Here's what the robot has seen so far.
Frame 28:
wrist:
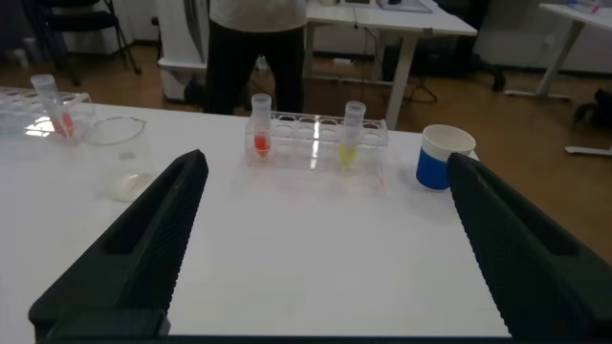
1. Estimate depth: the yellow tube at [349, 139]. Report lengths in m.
Its depth is about 0.52 m.
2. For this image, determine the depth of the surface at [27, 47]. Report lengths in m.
The depth is 2.77 m.
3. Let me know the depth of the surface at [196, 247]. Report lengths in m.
Estimated at 0.41 m.
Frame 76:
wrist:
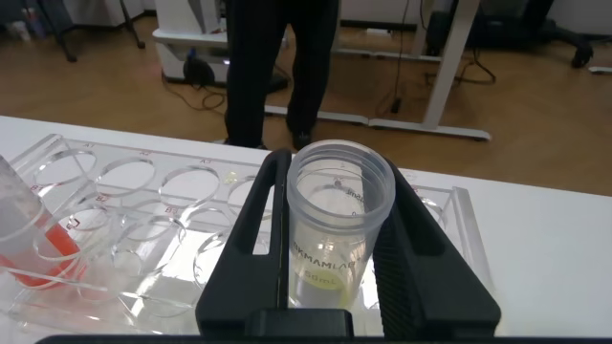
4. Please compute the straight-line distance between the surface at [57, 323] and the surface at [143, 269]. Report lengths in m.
0.05 m
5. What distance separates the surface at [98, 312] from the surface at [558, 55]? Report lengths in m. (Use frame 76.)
Roughly 3.14 m in a straight line.
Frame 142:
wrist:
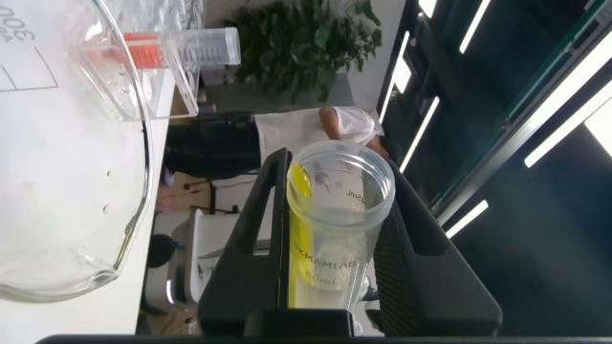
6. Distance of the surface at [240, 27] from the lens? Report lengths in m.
Roughly 2.68 m.
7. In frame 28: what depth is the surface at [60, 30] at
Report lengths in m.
The camera is 2.42 m from the surface at [60, 30].
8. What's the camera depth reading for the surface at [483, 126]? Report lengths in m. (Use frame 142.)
Roughly 3.98 m.
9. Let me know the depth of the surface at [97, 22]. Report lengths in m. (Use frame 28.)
I'd say 2.47 m.
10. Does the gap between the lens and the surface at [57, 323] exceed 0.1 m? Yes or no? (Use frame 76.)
yes
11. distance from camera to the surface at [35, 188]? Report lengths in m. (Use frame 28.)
It's about 0.48 m away.
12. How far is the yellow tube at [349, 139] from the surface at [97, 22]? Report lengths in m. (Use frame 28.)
About 2.86 m, straight-line.
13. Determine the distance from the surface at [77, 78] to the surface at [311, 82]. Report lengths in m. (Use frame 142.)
It's about 2.99 m.
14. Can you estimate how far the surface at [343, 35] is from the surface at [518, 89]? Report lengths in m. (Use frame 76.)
I get 1.40 m.
